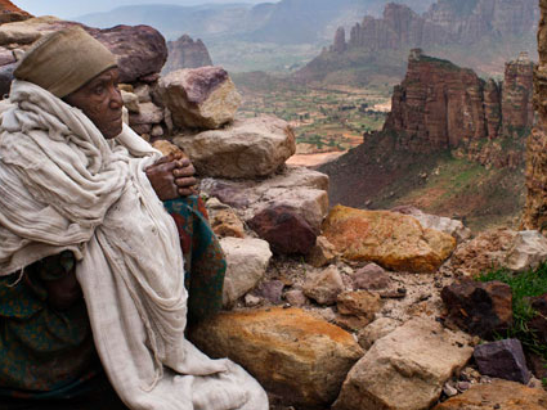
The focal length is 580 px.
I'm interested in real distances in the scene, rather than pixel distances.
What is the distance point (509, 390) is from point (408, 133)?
4963 centimetres

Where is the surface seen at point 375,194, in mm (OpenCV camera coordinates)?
(7777, -797, 44542)

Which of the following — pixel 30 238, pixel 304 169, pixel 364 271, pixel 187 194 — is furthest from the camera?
pixel 304 169

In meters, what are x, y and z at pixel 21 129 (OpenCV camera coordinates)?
(-0.92, -0.28, 2.06)

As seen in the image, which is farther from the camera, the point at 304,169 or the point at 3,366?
the point at 304,169

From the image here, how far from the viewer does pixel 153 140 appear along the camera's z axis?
13.1 ft

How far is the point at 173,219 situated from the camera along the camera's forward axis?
231 cm

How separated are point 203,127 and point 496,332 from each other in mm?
2340

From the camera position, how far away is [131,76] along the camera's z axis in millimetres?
4116

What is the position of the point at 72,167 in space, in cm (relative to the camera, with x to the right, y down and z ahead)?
(-71, -13, 202)

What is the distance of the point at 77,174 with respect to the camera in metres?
2.02

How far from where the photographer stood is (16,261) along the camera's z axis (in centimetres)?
204

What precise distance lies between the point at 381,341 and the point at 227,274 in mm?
810

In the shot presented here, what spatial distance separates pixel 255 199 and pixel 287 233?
0.48m

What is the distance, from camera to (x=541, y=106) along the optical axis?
25903 millimetres

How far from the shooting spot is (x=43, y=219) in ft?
6.51

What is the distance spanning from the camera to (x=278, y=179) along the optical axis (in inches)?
159

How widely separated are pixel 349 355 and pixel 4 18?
146 inches

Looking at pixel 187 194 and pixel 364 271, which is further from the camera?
pixel 364 271

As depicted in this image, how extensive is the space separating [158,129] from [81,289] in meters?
2.07

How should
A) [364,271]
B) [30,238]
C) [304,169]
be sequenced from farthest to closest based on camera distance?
1. [304,169]
2. [364,271]
3. [30,238]

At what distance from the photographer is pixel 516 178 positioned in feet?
126

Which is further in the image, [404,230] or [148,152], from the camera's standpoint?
[404,230]
